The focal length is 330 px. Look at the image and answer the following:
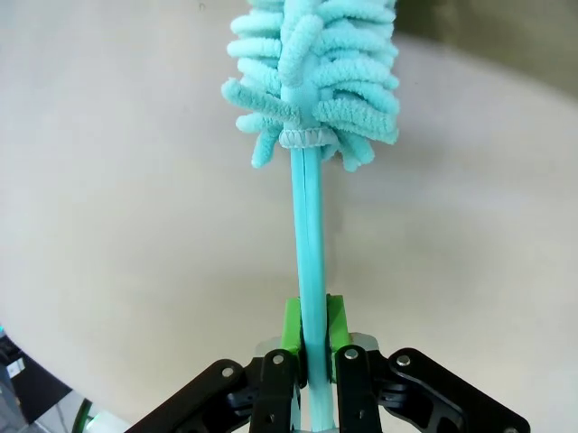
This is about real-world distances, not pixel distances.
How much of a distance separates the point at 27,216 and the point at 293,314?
312 millimetres

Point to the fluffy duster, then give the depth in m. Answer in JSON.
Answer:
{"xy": [316, 73], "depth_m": 0.107}

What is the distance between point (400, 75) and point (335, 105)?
9.6 centimetres

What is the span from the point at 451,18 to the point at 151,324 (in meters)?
0.32

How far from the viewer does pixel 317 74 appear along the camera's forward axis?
107 mm

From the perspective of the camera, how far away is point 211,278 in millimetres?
225

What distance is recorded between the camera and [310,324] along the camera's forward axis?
0.390 ft

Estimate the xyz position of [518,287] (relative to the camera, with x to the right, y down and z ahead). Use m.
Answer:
(0.153, 0.044, 0.182)

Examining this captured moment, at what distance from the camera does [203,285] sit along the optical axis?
228mm

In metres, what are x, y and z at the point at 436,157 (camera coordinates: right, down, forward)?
(0.086, -0.038, 0.180)

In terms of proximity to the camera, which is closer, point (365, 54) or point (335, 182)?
point (365, 54)

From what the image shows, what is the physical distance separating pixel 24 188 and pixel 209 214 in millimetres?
227

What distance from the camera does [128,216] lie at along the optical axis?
0.23 meters

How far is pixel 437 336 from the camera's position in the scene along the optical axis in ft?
0.66

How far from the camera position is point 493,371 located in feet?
0.64

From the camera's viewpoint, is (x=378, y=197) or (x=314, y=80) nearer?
(x=314, y=80)

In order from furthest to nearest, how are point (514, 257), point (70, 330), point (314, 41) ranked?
point (70, 330)
point (514, 257)
point (314, 41)

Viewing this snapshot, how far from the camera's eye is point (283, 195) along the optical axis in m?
0.20
